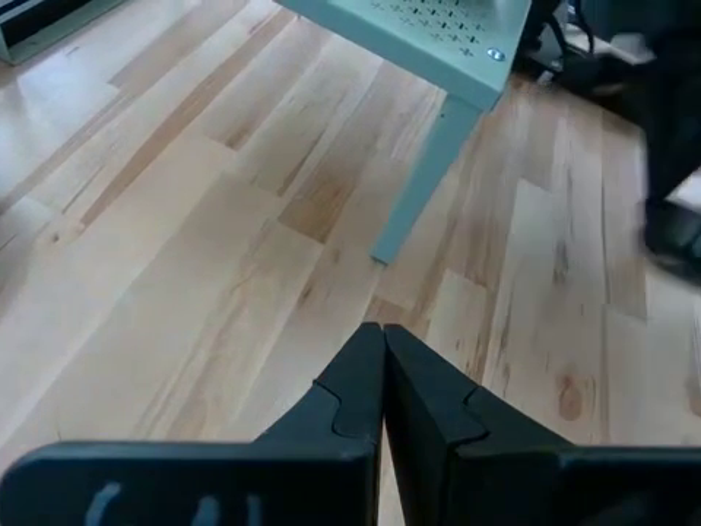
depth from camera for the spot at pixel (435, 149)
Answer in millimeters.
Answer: 256
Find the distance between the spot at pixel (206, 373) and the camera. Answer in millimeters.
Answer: 263
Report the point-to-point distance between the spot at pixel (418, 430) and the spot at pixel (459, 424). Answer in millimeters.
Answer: 13
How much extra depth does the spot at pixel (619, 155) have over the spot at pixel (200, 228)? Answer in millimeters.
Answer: 220
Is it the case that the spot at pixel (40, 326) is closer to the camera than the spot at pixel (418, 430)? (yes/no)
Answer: No.
